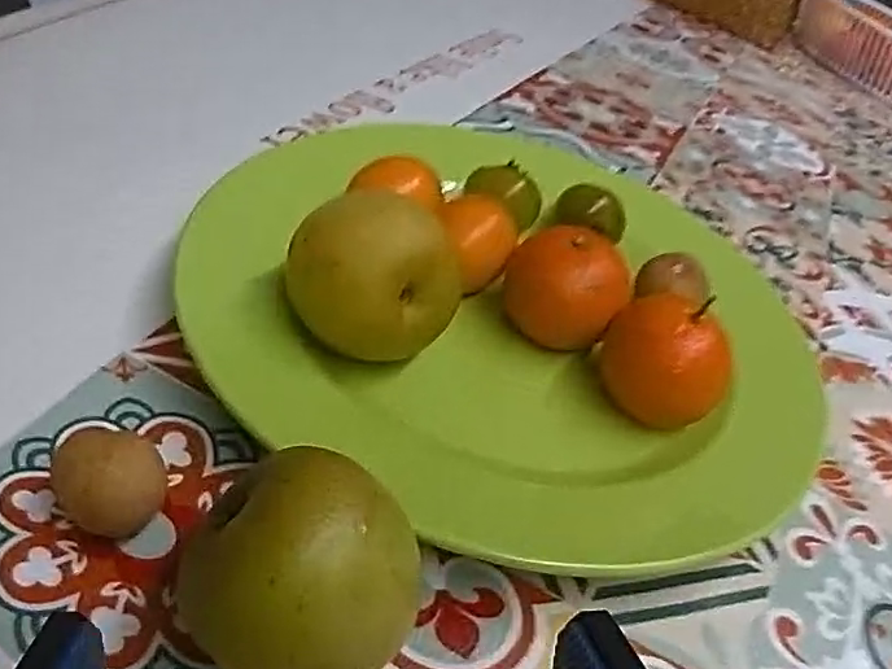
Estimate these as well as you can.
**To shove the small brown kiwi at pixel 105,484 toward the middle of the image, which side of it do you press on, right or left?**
Left.

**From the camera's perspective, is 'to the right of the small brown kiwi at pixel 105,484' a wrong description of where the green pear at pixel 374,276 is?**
No.

